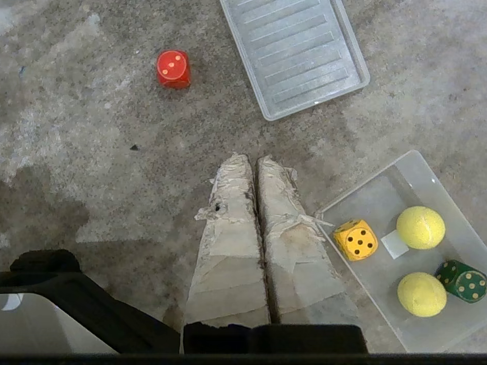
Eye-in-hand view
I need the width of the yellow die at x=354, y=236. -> 2.1 inches
